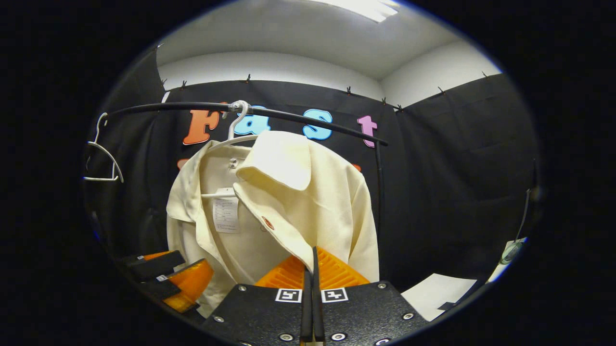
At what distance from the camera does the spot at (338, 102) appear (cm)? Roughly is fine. 103 centimetres, roughly.
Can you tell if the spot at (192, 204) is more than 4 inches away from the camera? yes
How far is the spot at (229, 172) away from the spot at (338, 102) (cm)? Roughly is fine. Estimated: 107 centimetres.
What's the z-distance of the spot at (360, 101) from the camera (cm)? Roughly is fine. 110 centimetres.
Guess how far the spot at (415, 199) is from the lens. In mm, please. About 996 millimetres from the camera.
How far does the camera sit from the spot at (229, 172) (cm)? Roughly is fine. 26 centimetres, roughly.
